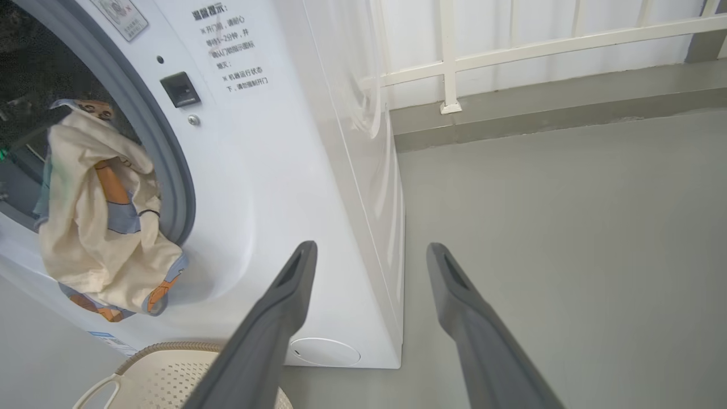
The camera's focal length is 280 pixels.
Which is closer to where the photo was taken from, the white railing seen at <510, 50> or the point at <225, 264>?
point at <225, 264>
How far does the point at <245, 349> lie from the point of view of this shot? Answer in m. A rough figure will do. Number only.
0.06
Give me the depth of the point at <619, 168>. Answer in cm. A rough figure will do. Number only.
68
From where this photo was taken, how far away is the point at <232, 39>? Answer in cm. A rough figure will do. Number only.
15
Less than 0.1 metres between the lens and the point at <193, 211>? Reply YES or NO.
NO
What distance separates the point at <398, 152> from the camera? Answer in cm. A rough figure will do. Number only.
100
